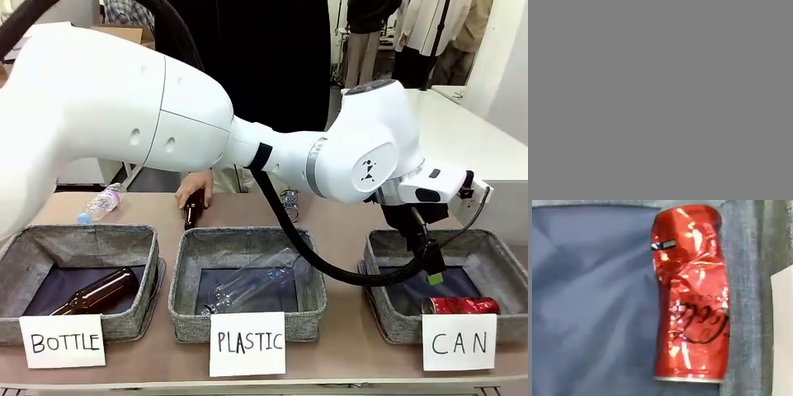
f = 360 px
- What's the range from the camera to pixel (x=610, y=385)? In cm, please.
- 26.0 cm
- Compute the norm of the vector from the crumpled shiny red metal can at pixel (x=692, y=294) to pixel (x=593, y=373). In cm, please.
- 9.7 cm
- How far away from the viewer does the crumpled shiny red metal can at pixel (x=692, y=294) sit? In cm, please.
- 22.8 cm
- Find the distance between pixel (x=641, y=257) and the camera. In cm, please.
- 28.0 cm
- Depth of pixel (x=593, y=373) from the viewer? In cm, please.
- 26.0 cm
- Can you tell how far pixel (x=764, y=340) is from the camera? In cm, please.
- 24.5 cm
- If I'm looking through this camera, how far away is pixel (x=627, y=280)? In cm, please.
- 27.6 cm
